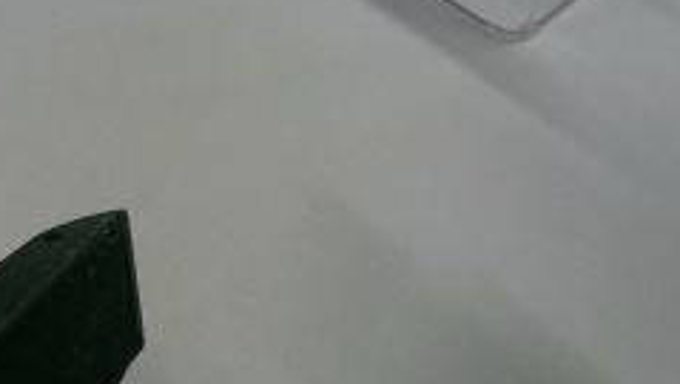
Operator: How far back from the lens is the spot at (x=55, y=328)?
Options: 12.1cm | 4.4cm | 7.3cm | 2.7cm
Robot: 7.3cm
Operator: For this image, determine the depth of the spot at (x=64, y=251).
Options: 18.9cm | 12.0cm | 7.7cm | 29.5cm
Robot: 7.7cm
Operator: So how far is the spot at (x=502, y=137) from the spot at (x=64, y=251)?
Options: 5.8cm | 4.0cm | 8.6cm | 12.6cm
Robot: 12.6cm
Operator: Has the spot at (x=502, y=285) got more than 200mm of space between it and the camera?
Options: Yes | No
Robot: No
